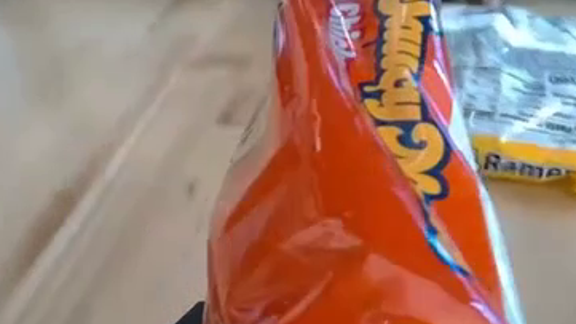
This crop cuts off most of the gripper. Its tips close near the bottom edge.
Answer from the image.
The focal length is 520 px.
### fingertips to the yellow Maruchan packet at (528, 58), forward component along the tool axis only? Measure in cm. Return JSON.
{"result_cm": 15.6}

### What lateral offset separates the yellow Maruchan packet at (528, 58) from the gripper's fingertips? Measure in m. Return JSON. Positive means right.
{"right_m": 0.121}

